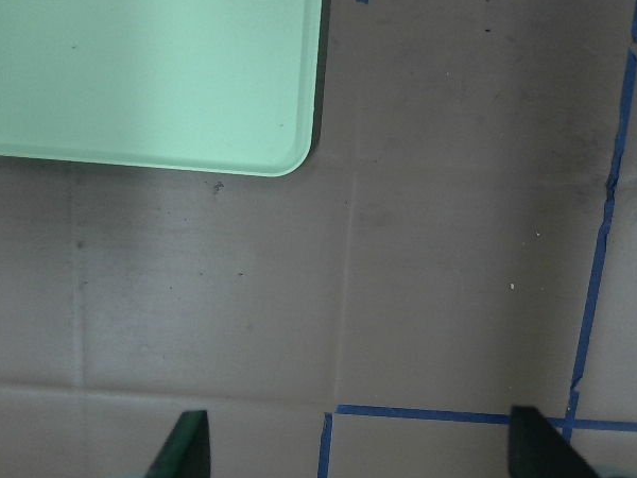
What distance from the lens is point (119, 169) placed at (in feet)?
1.442

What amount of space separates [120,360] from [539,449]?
0.431 metres

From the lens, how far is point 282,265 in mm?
454

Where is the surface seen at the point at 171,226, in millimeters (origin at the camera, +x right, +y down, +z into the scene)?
(-134, -11, 448)

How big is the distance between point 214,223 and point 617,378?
16.27 inches

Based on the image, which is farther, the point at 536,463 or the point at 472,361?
the point at 472,361

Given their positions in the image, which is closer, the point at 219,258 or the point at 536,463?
the point at 536,463

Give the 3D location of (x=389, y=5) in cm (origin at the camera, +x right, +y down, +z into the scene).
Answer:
(5.9, -19.7, 41.3)

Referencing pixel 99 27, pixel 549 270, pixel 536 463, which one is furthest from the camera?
pixel 549 270

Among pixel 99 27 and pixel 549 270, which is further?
pixel 549 270

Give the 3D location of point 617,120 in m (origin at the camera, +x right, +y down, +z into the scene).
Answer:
(0.263, -0.104, 0.428)

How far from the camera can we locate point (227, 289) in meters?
0.458

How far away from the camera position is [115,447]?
1.607 ft

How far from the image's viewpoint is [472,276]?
45.4 centimetres

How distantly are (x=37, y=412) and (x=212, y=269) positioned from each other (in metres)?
0.231

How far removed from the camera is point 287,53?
41.9 centimetres

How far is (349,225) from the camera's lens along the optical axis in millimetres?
447

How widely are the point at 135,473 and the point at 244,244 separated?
0.262 meters

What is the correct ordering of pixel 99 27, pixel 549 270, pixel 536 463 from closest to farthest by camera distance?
pixel 536 463, pixel 99 27, pixel 549 270

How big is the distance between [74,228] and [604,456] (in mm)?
559

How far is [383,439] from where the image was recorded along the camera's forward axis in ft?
1.591

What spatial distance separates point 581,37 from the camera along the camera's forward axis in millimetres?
415

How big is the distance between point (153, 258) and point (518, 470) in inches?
15.01
